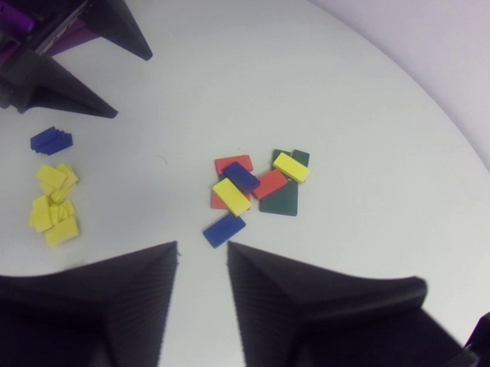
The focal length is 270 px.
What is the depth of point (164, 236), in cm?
27.8
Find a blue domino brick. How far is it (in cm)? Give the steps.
Position in the image: (230, 223)
Edges: (208, 241), (240, 217)
Size in the image = sqrt((240 - 208)**2 + (241 - 217)**2) = 40 px
Actual size ~ 4.2 cm
Depth = focal length * actual size / size in the image = 270 * 4.2 / 40 = 28.4 cm
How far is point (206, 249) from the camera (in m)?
0.270
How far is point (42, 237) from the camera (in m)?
0.277
